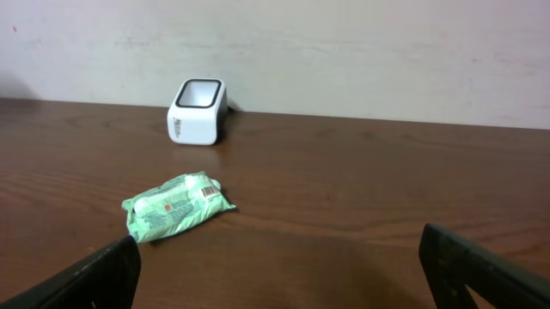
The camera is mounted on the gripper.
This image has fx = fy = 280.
Q: Check if the surface at (x=131, y=131) is closer to camera than the surface at (x=215, y=214). Yes or no?
A: No.
Q: I want to know how far the surface at (x=254, y=147) is from the camera.
A: ~19.4 in.
Q: From the camera, how far is the surface at (x=14, y=54)?
A: ~25.6 in.
Q: What is the distance between the camera and the surface at (x=495, y=112)?
A: ~21.3 in.
Q: Range to the surface at (x=322, y=125)?
A: ~22.2 in.
